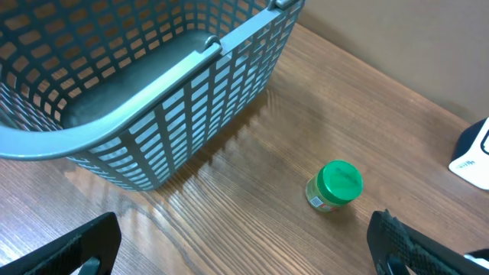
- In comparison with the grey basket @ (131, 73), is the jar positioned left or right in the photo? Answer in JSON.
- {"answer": "right"}
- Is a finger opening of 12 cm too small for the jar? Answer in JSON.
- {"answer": false}
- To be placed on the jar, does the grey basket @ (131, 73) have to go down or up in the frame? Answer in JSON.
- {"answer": "down"}
